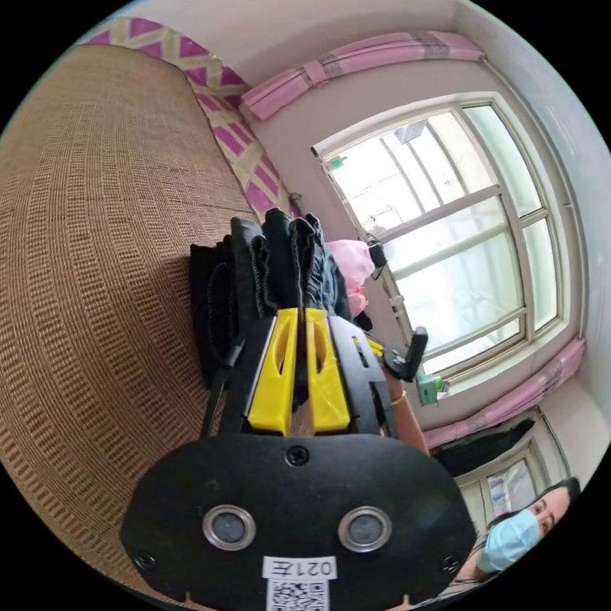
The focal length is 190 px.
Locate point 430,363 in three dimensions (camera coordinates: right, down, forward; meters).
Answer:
(1.257, 0.576, 1.654)

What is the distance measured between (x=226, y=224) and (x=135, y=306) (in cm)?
38.7

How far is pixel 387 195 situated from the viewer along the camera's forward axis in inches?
54.61

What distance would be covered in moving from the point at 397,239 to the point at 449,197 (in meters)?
0.634

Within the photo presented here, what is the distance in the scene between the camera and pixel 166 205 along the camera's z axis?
1.128 ft

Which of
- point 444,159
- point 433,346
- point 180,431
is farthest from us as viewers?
point 433,346

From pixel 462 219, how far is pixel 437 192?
31.3 centimetres

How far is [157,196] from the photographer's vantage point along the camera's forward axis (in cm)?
32.3

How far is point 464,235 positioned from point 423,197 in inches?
19.17

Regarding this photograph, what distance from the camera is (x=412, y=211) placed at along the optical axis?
1.364 m

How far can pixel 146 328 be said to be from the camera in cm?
23.8

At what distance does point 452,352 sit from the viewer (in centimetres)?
156.7

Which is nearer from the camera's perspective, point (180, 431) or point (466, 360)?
point (180, 431)

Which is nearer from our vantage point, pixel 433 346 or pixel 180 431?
pixel 180 431

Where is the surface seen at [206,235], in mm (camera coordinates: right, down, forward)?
(-252, -178, 437)

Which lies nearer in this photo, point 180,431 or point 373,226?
point 180,431

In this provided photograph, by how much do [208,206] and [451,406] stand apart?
8.125 ft

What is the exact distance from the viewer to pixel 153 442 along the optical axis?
0.569 ft

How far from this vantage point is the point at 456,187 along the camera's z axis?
1.169 meters

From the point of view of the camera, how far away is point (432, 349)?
5.336ft

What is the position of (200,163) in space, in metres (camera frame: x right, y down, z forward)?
(-0.362, -0.498, 0.506)

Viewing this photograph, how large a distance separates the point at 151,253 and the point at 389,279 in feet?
5.058

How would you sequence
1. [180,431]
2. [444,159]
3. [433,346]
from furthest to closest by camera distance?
[433,346]
[444,159]
[180,431]
